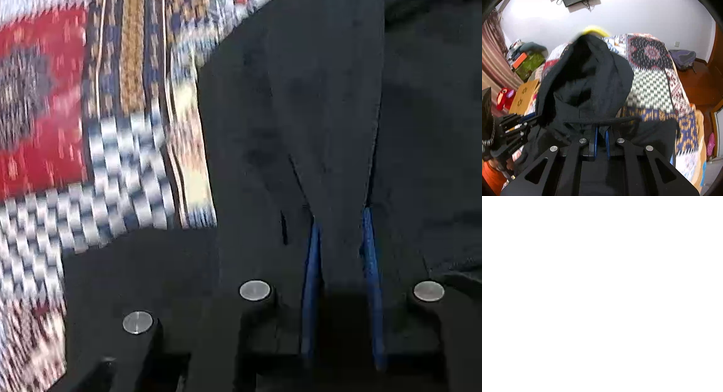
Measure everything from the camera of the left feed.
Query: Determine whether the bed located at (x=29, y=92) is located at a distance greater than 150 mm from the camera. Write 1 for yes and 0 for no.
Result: 1
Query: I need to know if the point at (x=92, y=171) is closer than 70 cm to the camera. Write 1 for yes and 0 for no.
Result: 1
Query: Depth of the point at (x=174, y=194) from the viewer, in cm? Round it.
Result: 28 cm.
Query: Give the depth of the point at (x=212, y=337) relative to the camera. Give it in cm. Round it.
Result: 7 cm.
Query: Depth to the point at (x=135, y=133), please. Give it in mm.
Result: 305 mm.
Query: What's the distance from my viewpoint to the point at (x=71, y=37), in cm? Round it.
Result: 33 cm.
